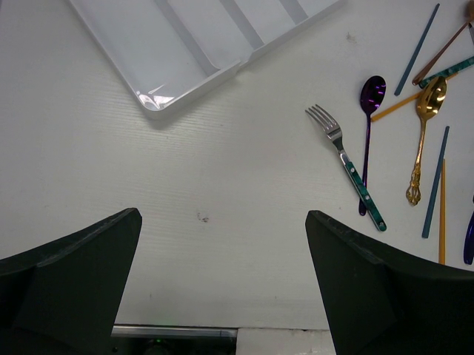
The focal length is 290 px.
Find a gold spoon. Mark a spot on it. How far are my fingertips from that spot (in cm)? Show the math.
Where the fingertips would meet: at (223, 214), depth ≈ 14.9 cm
Gold spoon: at (430, 101), depth ≈ 43.7 cm
Forward = object depth − fingertip depth = 43.7 − 14.9 = 28.8 cm
Right of the fingertips ≈ 30.6 cm
Down from the fingertips ≈ -14.0 cm
Straight-line distance = √(forward² + right² + down²) = √(28.8² + 30.6² + (-14.0)²) = 44.3 cm
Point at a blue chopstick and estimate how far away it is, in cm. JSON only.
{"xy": [426, 29], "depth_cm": 46.8}
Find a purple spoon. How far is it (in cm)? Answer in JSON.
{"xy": [372, 94], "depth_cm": 41.9}
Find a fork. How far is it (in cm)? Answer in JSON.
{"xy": [316, 112], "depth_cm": 42.2}
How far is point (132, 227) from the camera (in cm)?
14.0
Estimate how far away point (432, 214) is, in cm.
44.4
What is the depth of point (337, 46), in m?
0.437
